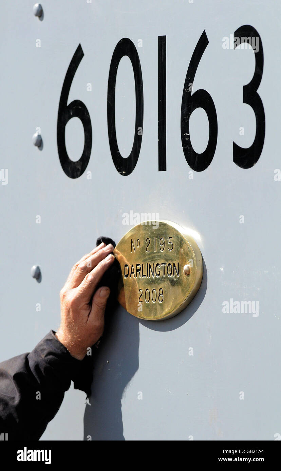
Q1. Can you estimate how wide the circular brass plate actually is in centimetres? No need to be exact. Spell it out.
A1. Sixteen centimetres

